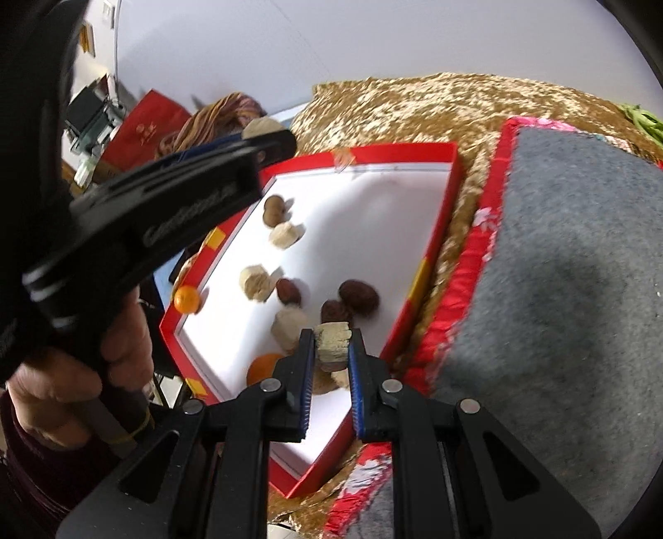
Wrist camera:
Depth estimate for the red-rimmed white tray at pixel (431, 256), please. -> ~13.3 centimetres
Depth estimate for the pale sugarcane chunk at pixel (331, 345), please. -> ~11.0 centimetres
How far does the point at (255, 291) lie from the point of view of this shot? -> ~20.2 centimetres
